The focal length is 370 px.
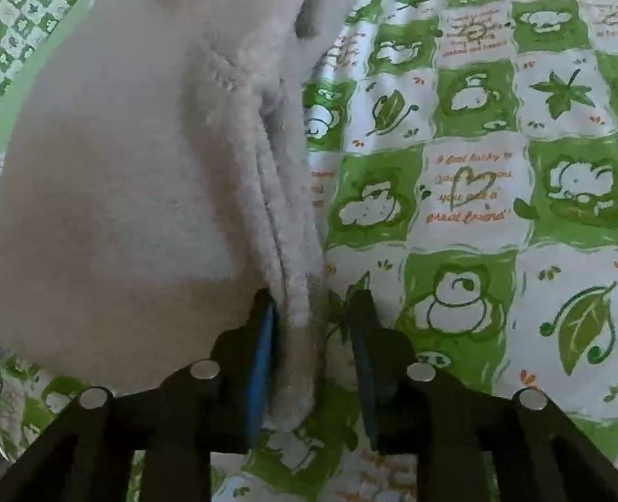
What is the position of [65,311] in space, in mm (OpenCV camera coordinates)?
(-112, 31, 146)

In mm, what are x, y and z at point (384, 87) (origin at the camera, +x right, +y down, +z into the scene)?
(38, -80, 170)

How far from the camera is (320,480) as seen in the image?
0.11m

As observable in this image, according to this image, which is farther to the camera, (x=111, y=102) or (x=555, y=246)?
(x=111, y=102)

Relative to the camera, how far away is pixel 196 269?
0.13 m

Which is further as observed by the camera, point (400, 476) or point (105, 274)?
point (105, 274)

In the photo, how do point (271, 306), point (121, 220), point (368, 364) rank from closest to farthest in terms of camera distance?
point (368, 364)
point (271, 306)
point (121, 220)

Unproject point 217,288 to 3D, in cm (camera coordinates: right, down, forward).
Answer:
(-3.2, 1.3, 12.7)

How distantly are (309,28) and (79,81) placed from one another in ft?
0.45

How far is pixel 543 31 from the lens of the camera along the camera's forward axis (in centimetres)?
13.0

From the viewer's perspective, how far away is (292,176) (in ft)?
0.44

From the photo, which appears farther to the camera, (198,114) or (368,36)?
(368,36)

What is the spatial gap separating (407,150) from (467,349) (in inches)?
3.37

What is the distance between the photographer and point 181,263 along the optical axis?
0.429ft

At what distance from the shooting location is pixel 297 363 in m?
0.12

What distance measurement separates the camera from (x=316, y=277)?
0.14 metres

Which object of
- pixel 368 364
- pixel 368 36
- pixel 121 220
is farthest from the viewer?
pixel 368 36

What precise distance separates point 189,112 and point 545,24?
0.565 ft

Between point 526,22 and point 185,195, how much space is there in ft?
0.59

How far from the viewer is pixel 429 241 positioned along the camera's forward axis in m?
0.12

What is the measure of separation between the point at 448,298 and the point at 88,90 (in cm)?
19.9

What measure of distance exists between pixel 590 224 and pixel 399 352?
0.242 ft

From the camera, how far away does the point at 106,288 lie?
0.14 metres
